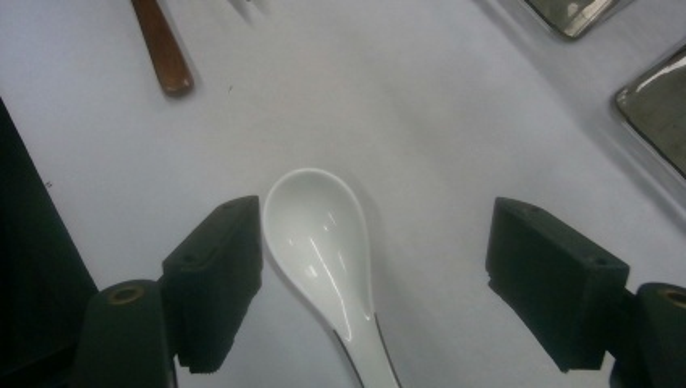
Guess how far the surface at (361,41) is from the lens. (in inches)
7.5 inches.
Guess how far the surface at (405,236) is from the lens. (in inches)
6.5 inches.
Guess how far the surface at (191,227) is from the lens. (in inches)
6.4 inches.
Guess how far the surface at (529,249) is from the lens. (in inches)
3.2 inches.
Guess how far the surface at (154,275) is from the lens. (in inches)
6.2 inches.
